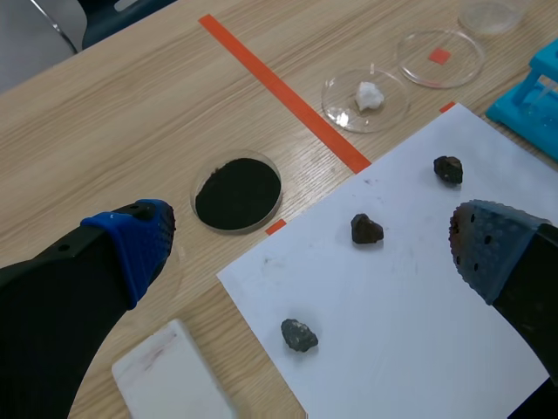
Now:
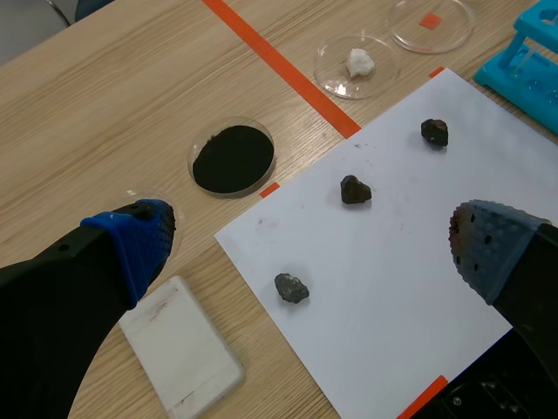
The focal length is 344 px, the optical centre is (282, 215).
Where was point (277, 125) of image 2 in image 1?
[284, 158]
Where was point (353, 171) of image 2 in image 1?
[364, 209]
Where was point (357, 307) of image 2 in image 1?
[369, 358]
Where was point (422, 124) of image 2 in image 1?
[435, 161]
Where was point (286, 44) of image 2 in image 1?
[293, 76]
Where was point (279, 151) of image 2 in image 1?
[286, 186]
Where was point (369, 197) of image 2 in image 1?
[381, 237]
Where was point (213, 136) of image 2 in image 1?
[217, 169]
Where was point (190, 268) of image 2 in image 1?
[190, 310]
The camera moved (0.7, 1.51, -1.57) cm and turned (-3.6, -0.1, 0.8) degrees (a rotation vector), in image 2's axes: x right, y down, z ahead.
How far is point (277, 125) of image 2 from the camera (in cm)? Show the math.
Match in image 1: (284, 158)
Lens distortion: small
Without the rotation = (284, 158) rotated by (3.6, 0.1, -0.8) degrees = (284, 136)
Disparity in y = 136 − 125 = 11 px
Pixels from centre = 136 − 215 = -79 px
Depth = (focal length × move down − pixels from centre × move ahead) ÷ disparity = (344 × 1.51 − (-79) × (-1.57)) ÷ 11 = (519.44 − 124.03) ÷ 11 = 395.41 ÷ 11 = 35.9 cm
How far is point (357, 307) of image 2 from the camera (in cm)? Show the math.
Match in image 1: (369, 358)
Lens distortion: small
Without the rotation = (369, 358) rotated by (3.6, 0.1, -0.8) degrees = (369, 332)
Disparity in y = 332 − 307 = 25 px
Pixels from centre = 332 − 215 = 117 px
Depth = (focal length × move down − pixels from centre × move ahead) ÷ disparity = (344 × 1.51 − 117 × (-1.57)) ÷ 25 = (519.44 − (-183.69)) ÷ 25 = 703.13 ÷ 25 = 28.1 cm
